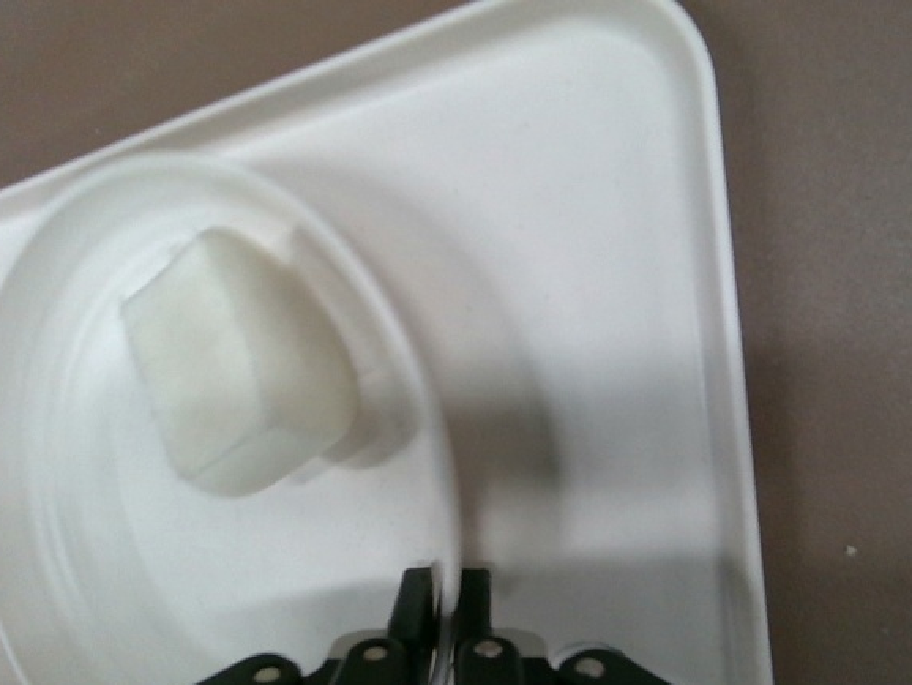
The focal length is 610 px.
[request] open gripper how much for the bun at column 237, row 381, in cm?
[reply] 5.1 cm
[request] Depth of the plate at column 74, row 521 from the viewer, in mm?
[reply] 227 mm
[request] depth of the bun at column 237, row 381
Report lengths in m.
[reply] 0.151 m
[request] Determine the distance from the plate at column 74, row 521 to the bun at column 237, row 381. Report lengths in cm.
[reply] 13.1 cm
